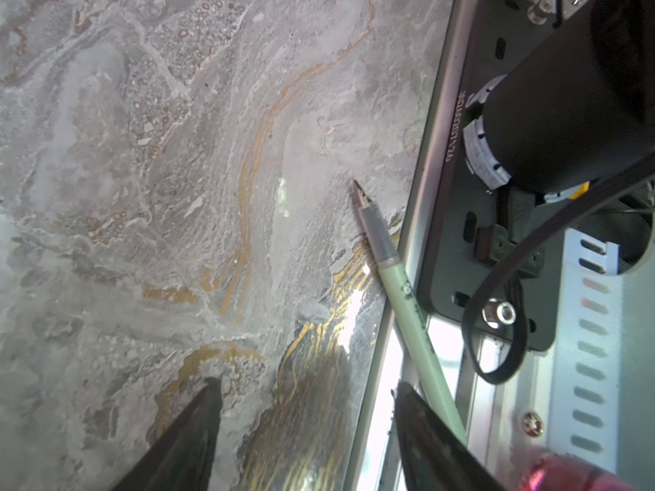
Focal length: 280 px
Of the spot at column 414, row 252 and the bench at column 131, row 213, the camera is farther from the spot at column 414, row 252.
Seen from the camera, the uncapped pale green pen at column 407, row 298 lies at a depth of 13 centimetres.
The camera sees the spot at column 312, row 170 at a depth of 14 centimetres.
